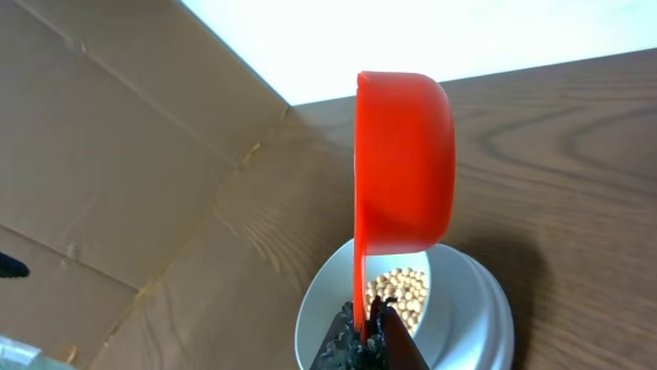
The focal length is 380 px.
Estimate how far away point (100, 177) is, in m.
0.824
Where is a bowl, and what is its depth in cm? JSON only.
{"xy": [330, 289], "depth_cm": 30.7}
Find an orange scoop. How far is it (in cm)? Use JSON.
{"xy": [404, 127], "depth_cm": 10.0}
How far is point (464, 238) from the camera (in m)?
0.341
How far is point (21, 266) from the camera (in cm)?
29.2
